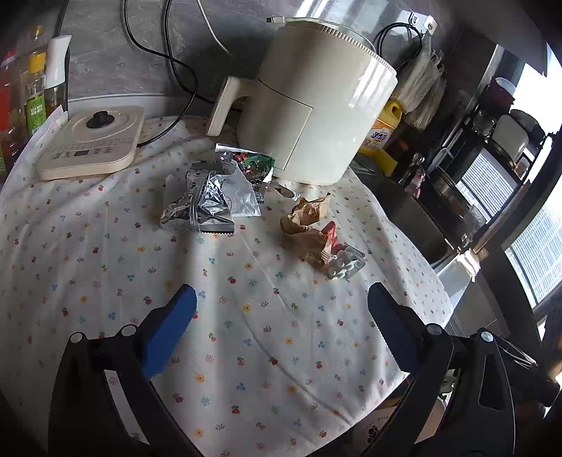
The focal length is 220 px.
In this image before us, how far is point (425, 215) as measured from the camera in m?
0.589

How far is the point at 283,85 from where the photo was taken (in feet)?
0.830

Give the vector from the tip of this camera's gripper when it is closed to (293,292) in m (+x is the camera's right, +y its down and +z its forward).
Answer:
(0.014, 0.037, 0.091)

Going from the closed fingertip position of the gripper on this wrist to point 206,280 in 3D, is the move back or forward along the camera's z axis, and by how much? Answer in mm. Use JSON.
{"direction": "forward", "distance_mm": 57}

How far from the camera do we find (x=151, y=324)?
0.068 meters

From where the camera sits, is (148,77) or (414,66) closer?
(148,77)

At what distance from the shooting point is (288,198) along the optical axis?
331 millimetres

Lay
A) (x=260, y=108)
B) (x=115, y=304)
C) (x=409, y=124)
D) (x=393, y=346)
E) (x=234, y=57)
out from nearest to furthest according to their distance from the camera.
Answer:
(x=393, y=346) → (x=115, y=304) → (x=260, y=108) → (x=234, y=57) → (x=409, y=124)

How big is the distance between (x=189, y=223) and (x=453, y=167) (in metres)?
0.977

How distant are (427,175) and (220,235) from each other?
710 millimetres

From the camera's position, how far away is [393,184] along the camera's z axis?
0.640 meters

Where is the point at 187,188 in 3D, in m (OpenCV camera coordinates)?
(-0.104, -0.041, 0.225)

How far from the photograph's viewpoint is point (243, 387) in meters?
0.137

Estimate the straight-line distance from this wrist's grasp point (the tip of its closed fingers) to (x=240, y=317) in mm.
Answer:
80

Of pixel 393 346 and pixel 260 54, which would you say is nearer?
pixel 393 346

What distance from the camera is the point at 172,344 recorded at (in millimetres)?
74

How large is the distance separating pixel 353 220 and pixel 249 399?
31.5 centimetres

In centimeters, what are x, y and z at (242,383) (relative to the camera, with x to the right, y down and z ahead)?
(-3.1, 12.9, 14.0)

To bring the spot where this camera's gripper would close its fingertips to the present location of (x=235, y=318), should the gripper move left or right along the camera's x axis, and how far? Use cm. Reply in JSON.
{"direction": "left", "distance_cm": 4.0}

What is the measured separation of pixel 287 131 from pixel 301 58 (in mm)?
110

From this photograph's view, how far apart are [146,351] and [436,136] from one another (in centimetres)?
89.6

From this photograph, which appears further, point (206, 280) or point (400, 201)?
point (400, 201)

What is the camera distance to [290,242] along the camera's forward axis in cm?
27.0

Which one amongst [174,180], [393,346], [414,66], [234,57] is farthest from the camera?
[414,66]

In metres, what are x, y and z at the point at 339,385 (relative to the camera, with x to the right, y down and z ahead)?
(0.056, 0.154, 0.161)

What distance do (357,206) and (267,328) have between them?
11.40 inches

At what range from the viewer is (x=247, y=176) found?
0.278 meters
